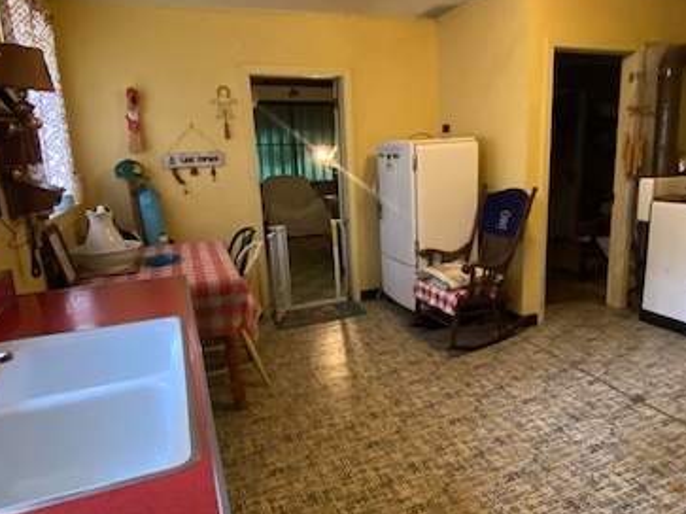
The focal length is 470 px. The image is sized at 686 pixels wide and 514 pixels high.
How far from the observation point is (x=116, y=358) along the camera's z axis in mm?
1471

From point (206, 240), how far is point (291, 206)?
358 centimetres

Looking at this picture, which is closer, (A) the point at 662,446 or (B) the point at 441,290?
(A) the point at 662,446

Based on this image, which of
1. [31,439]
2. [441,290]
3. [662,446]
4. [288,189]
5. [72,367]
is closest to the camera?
[31,439]

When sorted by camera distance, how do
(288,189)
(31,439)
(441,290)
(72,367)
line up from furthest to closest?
(288,189) → (441,290) → (72,367) → (31,439)

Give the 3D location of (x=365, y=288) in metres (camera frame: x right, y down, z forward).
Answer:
(0.22, 0.28, 4.33)

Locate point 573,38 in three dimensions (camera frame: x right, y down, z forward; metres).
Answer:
(1.58, -1.49, 3.11)

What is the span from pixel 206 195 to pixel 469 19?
97.0 inches

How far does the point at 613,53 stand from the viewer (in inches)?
134

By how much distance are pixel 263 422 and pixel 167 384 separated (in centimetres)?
136

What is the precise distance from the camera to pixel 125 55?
342cm

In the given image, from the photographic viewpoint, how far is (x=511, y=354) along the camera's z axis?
3017 millimetres

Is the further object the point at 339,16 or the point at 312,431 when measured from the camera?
the point at 339,16

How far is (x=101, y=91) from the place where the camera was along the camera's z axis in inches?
134

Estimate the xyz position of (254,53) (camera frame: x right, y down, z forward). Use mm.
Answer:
(-668, -1563, 3649)

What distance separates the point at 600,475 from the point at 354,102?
10.4 ft

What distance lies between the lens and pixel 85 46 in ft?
11.0

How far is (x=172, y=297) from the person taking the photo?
5.79ft

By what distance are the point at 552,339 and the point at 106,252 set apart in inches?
111

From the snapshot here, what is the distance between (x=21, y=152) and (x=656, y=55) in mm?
3948

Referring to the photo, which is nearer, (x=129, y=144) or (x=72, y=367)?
(x=72, y=367)

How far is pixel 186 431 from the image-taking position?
0.91 m

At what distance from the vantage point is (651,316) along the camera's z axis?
334 cm
